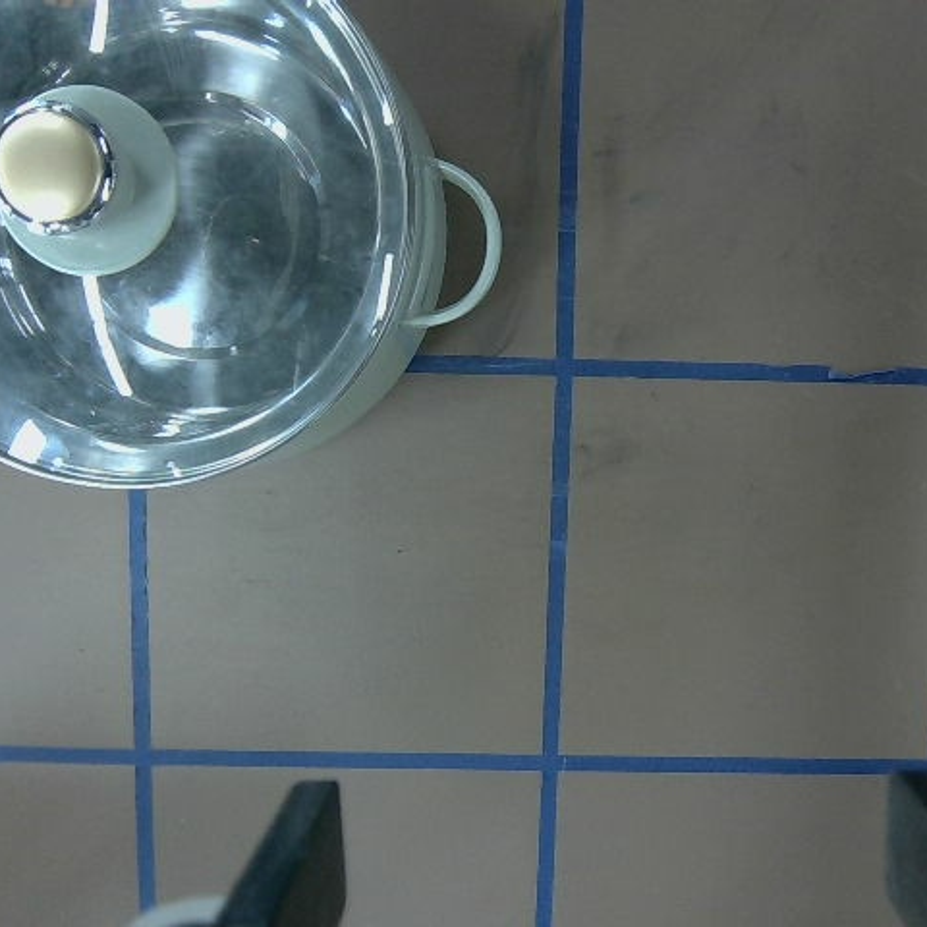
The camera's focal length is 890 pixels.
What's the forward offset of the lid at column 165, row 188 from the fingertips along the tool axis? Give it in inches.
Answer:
7.5 in
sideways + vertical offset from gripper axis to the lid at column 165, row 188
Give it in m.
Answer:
left: 0.154 m / up: 0.145 m
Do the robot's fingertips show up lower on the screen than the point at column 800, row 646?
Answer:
yes
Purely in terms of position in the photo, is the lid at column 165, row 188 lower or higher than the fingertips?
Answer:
higher
